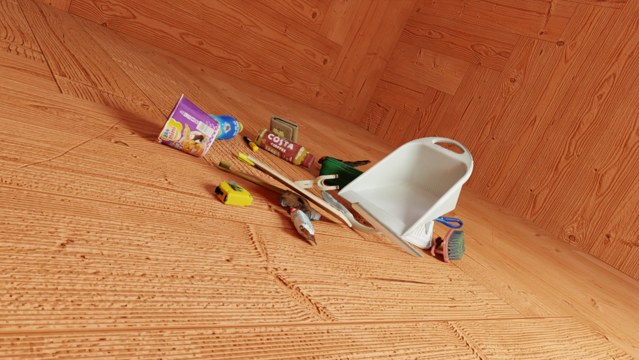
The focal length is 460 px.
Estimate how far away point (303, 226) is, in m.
0.790
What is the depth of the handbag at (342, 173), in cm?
128.7
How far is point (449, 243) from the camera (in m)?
1.037
